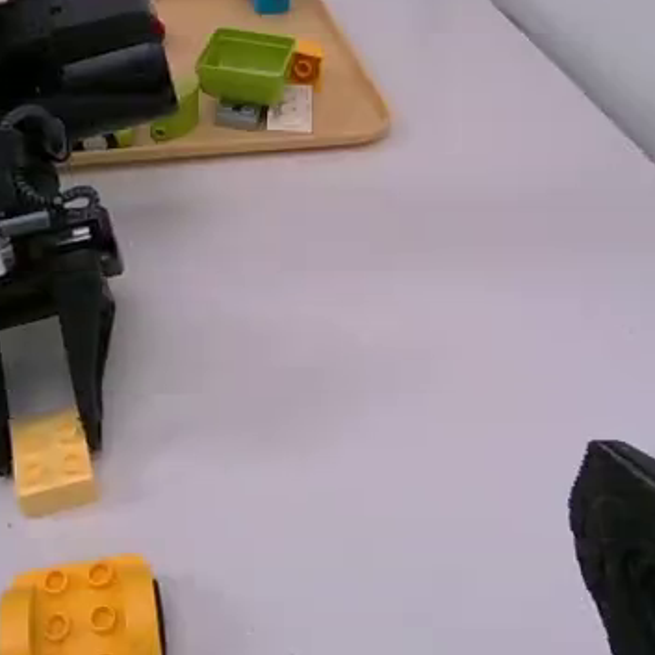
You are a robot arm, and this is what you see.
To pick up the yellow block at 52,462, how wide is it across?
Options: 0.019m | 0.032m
0.032m

